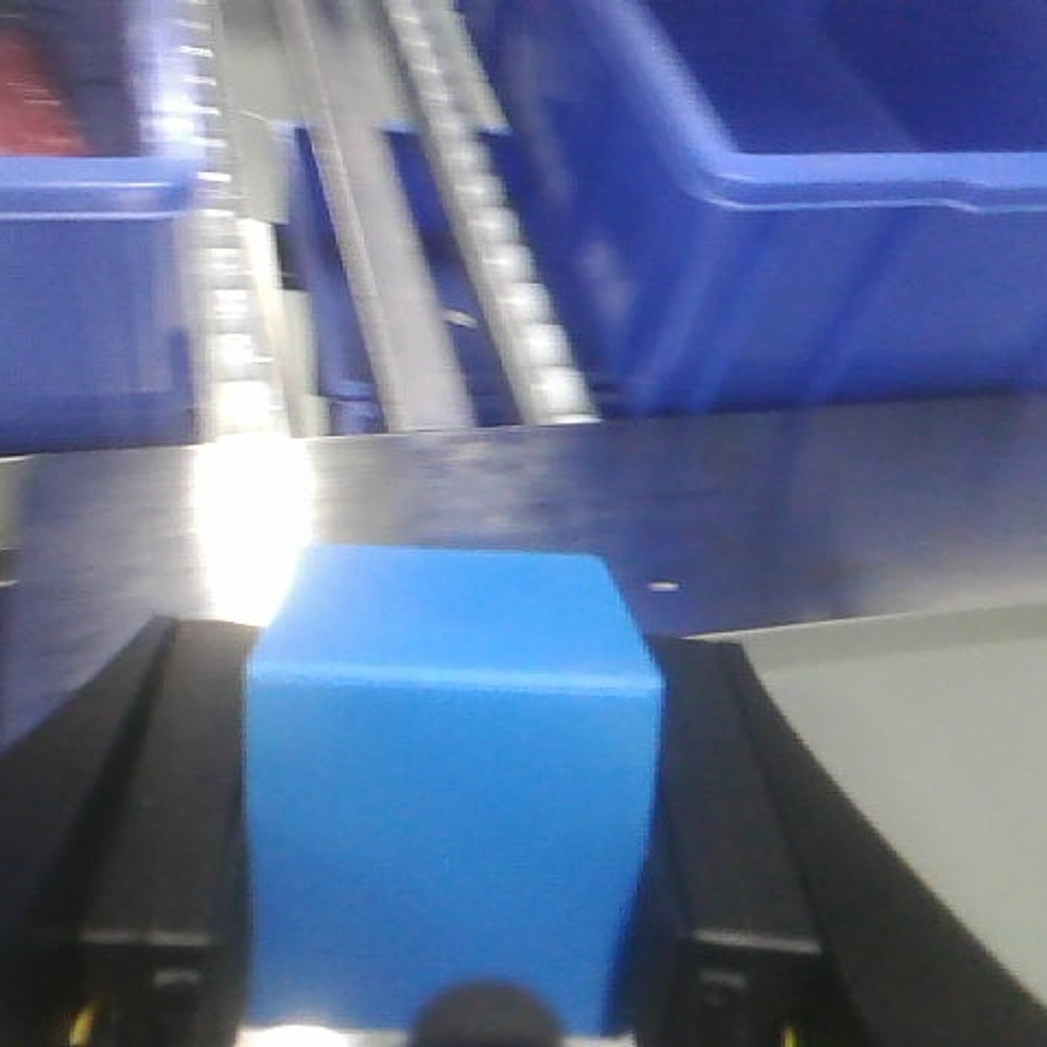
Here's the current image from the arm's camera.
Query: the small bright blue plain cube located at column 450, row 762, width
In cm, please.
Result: 3.5 cm
